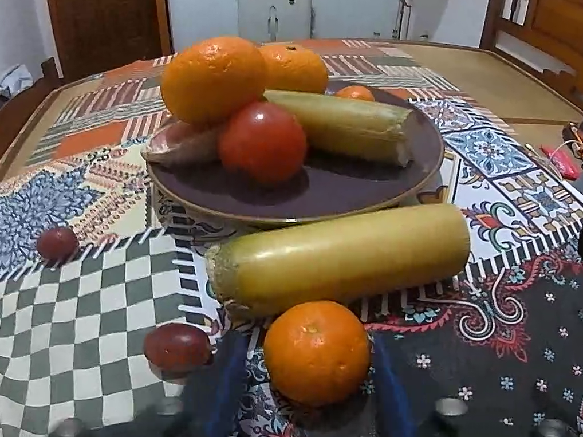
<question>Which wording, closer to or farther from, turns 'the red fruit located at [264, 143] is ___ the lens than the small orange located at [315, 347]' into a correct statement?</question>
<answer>Farther from.</answer>
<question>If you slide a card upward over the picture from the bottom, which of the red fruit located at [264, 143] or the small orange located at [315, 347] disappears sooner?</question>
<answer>The small orange.</answer>
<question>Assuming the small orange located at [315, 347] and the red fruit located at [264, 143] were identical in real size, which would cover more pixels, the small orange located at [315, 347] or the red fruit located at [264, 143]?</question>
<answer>The small orange.</answer>
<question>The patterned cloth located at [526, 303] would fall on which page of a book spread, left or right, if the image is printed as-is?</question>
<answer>Right.</answer>
